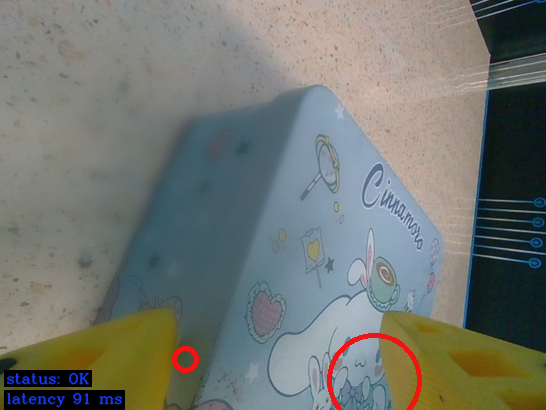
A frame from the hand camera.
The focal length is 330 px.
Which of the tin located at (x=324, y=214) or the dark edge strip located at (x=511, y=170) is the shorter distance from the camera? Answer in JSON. {"value": "tin"}
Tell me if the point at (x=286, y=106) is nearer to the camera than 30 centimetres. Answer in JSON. {"value": true}
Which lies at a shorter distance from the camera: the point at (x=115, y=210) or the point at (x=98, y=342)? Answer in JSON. {"value": "point at (x=98, y=342)"}
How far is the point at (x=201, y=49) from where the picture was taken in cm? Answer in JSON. {"value_cm": 16.5}
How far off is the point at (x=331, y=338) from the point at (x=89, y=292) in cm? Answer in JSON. {"value_cm": 9.8}
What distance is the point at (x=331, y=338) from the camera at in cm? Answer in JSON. {"value_cm": 12.7}
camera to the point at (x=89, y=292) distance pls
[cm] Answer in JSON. {"value_cm": 13.3}
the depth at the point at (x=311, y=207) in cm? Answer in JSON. {"value_cm": 11.2}
